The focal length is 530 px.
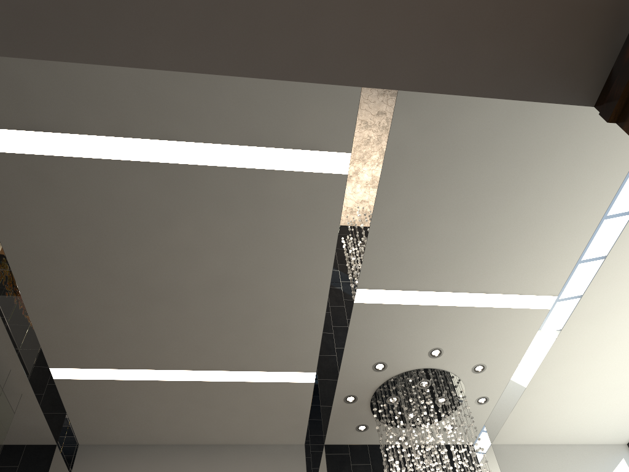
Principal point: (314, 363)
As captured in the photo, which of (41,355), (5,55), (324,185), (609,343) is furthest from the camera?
(609,343)

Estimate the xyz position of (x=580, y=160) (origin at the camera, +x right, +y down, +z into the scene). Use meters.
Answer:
(2.42, -1.85, 4.83)

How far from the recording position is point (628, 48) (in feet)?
3.91

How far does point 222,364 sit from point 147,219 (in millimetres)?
2091

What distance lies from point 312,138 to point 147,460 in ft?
16.3

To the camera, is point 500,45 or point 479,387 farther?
point 479,387

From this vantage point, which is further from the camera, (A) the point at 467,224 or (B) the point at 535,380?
(B) the point at 535,380

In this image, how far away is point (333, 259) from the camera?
5444mm

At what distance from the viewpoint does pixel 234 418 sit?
24.0 ft

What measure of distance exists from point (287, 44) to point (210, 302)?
4.72m

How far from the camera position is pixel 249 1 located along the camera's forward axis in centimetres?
110

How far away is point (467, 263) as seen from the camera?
5.60 meters

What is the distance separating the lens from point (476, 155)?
472 cm

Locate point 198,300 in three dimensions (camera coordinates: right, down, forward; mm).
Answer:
(-1251, -675, 5721)

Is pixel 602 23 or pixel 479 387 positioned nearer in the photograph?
pixel 602 23

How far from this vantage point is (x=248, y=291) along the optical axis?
5670mm

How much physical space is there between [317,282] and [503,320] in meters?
2.32

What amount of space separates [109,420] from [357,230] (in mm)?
4268

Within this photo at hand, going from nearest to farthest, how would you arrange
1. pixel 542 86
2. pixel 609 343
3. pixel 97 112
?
1. pixel 542 86
2. pixel 97 112
3. pixel 609 343

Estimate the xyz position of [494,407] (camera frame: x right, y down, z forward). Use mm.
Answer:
(2570, 633, 7550)

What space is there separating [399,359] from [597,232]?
8.41 feet

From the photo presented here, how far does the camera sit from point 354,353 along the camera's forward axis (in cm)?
650

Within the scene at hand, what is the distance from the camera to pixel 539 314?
20.5 ft
